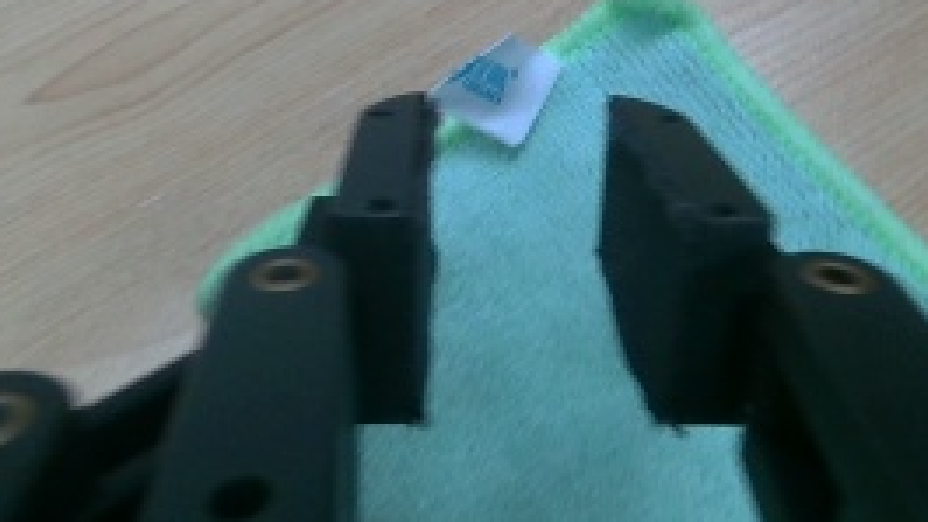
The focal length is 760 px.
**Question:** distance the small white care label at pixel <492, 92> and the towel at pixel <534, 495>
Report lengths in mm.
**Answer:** Looks like 82 mm.

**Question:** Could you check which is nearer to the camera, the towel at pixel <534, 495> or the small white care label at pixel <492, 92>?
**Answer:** Going with the towel.

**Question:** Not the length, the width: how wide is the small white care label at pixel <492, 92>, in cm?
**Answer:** About 1.9 cm, judging by the image.

